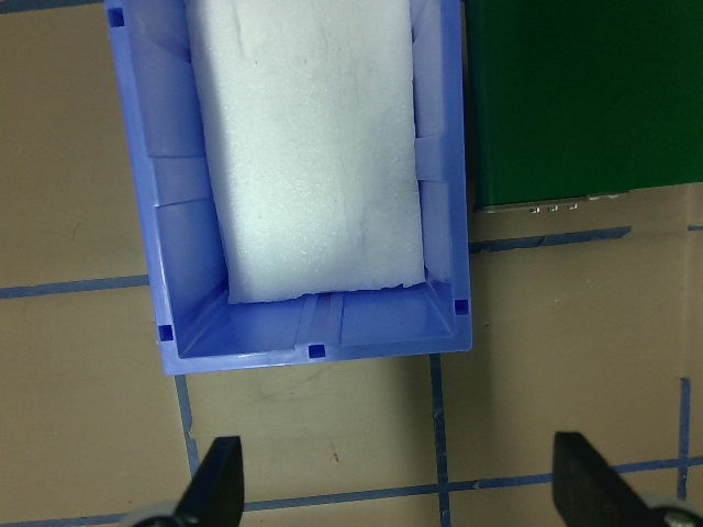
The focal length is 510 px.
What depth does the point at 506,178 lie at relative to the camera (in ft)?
1.230

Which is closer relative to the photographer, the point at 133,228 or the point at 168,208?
the point at 168,208

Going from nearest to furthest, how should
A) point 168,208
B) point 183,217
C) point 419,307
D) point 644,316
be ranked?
point 168,208 < point 183,217 < point 419,307 < point 644,316

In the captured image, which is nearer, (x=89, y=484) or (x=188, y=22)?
(x=188, y=22)

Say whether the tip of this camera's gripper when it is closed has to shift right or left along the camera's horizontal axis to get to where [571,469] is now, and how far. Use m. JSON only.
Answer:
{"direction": "right", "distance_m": 0.044}

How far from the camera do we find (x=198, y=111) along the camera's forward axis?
1.320ft

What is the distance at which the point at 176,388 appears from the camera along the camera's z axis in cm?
47.8

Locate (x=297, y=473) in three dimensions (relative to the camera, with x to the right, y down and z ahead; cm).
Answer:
(-5.6, 20.3, 49.6)

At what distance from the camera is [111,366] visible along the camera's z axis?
47.3 centimetres

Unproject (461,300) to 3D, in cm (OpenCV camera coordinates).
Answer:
(6.8, 2.2, 32.4)

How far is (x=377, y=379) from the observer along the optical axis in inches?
18.87

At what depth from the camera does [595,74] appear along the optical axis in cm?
36.3

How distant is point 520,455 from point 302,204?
1.054 feet

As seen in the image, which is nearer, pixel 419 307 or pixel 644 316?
pixel 419 307

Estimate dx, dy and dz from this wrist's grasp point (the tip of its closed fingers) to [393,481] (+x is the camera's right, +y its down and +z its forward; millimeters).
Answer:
(26, 155, 339)

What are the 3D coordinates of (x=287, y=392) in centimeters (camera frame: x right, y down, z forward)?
(-6.4, 12.0, 48.0)

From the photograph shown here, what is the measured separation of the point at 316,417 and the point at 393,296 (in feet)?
0.498

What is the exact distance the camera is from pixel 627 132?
370 millimetres

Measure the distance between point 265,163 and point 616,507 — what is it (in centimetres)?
35.2

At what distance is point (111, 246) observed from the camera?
0.452 m

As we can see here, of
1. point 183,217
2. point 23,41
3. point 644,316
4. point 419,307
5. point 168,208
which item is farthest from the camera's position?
point 644,316

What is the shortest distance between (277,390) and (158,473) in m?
0.145

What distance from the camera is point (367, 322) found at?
0.368m

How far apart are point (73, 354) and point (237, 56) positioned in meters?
0.306

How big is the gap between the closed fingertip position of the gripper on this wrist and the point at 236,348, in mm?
200

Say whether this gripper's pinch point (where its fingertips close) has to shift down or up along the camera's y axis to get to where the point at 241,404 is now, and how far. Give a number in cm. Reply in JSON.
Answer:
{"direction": "down", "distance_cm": 7.4}

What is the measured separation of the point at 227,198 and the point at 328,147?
0.091 m
